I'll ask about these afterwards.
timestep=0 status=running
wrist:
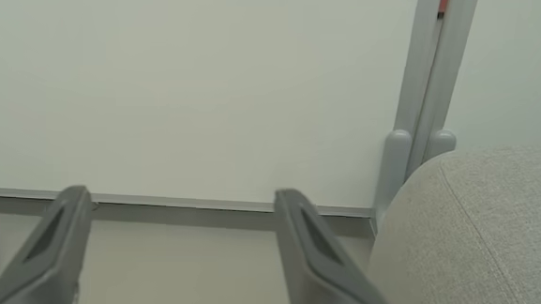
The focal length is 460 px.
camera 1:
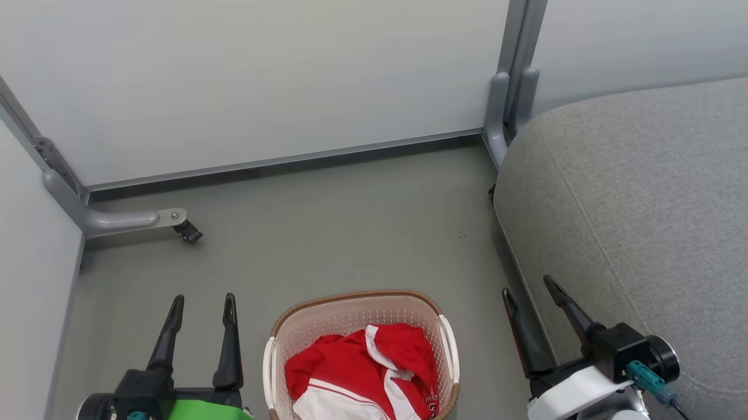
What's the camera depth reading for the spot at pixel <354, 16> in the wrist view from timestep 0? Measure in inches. around 28.7 inches
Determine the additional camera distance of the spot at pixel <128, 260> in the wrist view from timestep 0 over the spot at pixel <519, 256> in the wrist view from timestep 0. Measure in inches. around 17.1 inches
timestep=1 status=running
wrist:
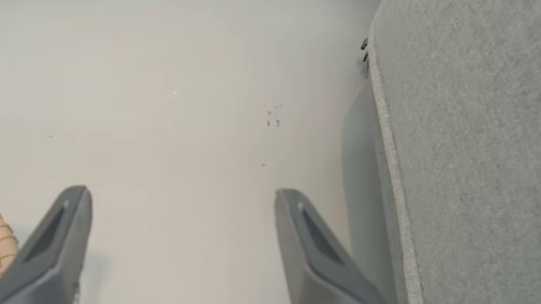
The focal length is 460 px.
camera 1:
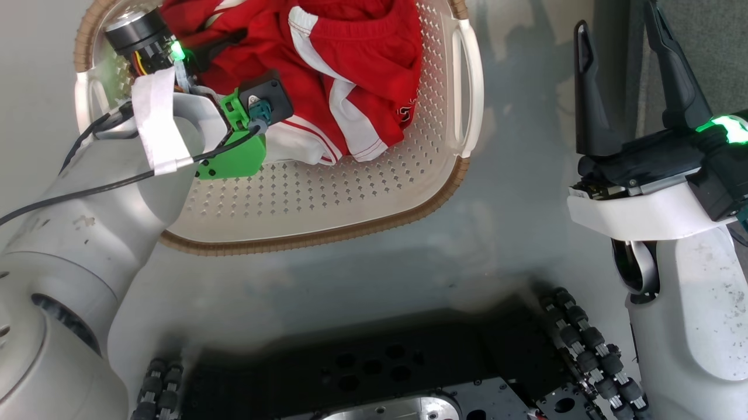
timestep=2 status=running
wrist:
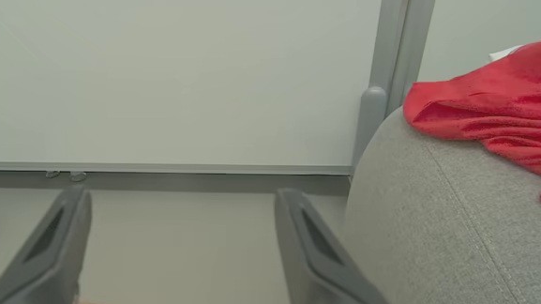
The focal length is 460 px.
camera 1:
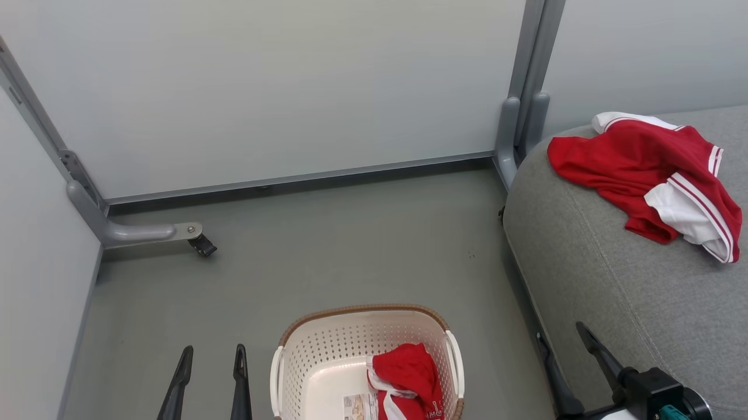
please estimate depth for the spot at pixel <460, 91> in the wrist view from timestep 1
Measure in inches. around 8.3 inches
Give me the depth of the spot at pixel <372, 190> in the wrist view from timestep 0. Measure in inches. around 34.1 inches
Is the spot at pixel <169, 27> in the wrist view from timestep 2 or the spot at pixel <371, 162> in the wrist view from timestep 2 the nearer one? the spot at pixel <371, 162> in the wrist view from timestep 2
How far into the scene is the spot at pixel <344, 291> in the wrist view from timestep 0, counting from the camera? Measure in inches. around 3.3 inches
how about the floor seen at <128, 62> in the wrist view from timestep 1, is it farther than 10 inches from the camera yes
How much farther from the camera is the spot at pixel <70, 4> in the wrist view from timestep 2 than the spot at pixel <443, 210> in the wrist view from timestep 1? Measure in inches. 20.1 inches
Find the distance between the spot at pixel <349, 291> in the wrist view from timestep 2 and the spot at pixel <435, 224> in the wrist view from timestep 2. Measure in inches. around 13.5 inches
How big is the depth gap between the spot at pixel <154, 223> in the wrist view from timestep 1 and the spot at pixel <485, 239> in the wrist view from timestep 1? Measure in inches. around 6.9 inches
